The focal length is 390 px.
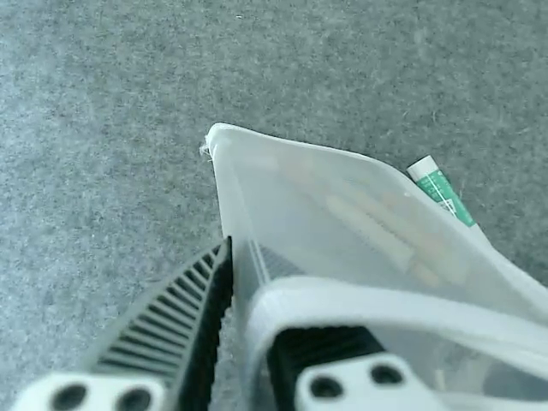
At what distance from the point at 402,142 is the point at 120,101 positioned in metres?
0.204

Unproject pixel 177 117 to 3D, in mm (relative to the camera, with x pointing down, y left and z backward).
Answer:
(-65, 68, -275)

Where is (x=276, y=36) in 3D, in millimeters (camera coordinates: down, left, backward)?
(-130, -2, -292)

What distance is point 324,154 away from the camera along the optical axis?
10.39 inches

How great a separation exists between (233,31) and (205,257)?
22.3cm

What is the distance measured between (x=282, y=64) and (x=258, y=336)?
0.239 metres

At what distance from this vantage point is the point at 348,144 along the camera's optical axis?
0.918 ft

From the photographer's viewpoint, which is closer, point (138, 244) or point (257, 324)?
point (257, 324)

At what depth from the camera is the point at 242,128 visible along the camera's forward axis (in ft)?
0.883

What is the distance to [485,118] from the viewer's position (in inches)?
11.44

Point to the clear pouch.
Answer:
(343,213)

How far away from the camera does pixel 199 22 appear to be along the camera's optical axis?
0.289 m

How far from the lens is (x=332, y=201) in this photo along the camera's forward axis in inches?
9.40

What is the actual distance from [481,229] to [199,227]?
0.651ft

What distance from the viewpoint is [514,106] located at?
0.294 meters

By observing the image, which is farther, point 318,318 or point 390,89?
point 390,89

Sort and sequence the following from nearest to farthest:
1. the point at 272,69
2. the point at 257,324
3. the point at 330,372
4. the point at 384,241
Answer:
the point at 330,372, the point at 257,324, the point at 384,241, the point at 272,69

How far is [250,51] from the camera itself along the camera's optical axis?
0.944ft
